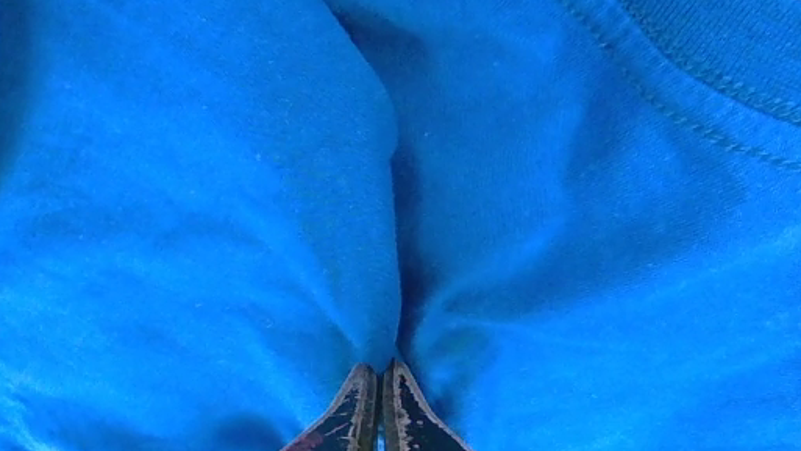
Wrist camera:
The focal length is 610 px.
Check whether the end effector's approach axis comes within 28 millimetres of the blue cloth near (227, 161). Format: JSON
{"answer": false}

After going 10 millimetres forward, am I still short of the blue cloth? Format: JSON
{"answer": true}

